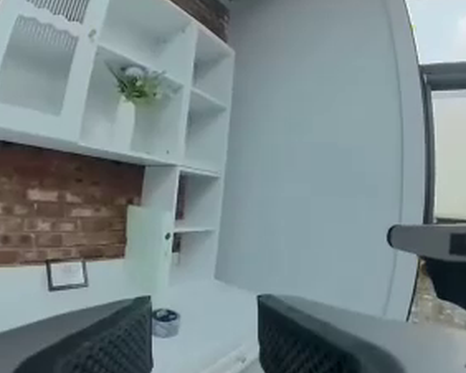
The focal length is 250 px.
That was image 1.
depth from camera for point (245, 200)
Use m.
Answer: The distance from the camera to point (245, 200) is 1.513 m.
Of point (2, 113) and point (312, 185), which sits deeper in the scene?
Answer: Between point (2, 113) and point (312, 185), the one lying at greater depth is point (312, 185).
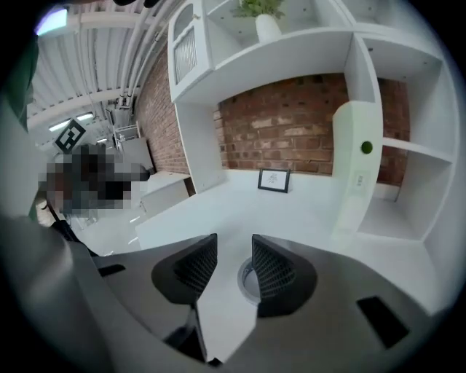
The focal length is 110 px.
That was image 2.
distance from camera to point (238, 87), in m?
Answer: By my estimate, point (238, 87) is 0.419 m from the camera.
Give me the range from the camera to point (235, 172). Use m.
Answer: Point (235, 172) sits 0.698 m from the camera.
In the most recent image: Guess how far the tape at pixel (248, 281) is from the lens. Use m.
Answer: The tape at pixel (248, 281) lies at roughly 0.182 m from the camera.
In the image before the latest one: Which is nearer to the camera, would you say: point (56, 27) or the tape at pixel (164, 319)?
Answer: Looking at point (56, 27) and the tape at pixel (164, 319), the camera sits closer to point (56, 27).
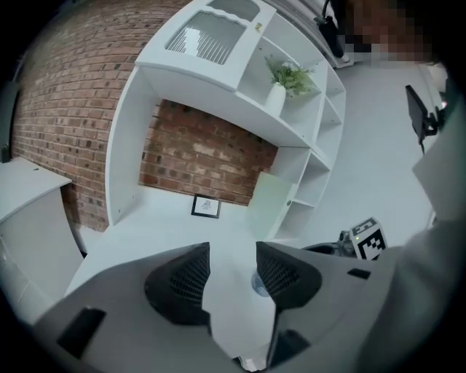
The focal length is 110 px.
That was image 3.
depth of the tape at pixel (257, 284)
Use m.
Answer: The camera is separated from the tape at pixel (257, 284) by 0.256 m.
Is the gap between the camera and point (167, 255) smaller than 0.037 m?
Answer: no
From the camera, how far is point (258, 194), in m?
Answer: The depth at point (258, 194) is 0.620 m.
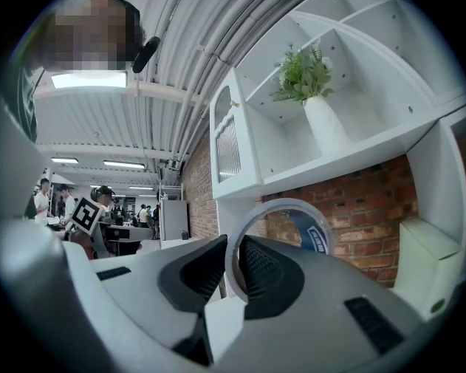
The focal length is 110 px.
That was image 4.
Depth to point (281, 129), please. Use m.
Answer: From the viewpoint of this photo, point (281, 129) is 0.469 m away.
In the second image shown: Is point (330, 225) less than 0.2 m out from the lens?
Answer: no
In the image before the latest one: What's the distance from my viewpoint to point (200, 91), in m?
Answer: The range from the camera to point (200, 91) is 0.290 m.
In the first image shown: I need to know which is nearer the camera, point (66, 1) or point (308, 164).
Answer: Out of point (66, 1) and point (308, 164), closest to the camera is point (66, 1).
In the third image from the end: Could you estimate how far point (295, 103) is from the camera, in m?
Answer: Along the camera's viewing axis, point (295, 103) is 0.407 m out.
